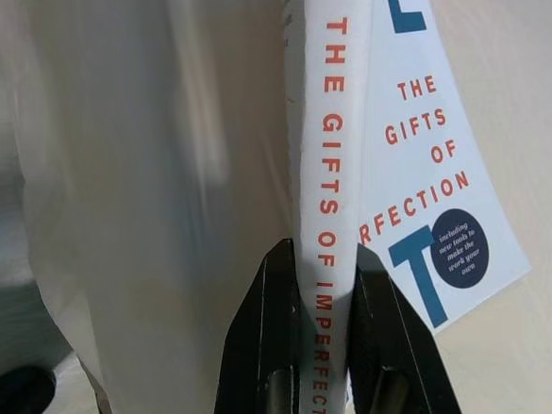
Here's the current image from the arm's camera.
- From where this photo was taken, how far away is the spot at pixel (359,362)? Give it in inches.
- 3.0 in
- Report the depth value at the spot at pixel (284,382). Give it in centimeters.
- 6.6 cm
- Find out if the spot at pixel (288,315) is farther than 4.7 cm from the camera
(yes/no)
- yes
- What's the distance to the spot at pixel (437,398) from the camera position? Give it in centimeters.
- 6.1 cm
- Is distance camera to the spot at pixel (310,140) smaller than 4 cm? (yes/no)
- no
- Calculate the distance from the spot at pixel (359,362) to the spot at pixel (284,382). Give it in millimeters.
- 18 mm
